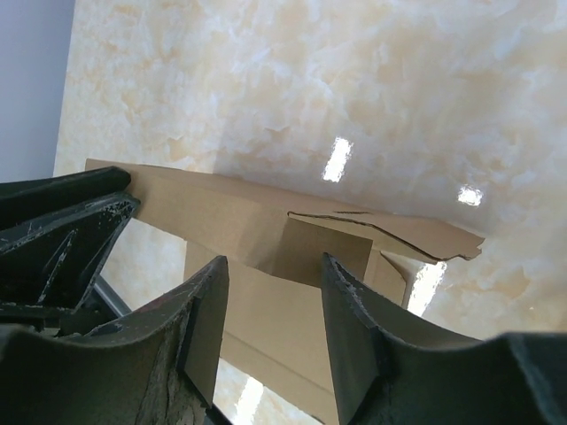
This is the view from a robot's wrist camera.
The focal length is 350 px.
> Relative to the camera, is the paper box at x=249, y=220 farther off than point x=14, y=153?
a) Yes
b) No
b
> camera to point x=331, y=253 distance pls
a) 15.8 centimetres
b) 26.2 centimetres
a
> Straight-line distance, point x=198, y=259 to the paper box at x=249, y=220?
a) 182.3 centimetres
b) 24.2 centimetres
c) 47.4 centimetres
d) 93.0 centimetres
b
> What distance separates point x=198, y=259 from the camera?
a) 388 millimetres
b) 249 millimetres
a
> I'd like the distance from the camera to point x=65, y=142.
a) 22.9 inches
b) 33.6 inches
a
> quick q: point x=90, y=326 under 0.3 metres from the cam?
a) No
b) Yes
a
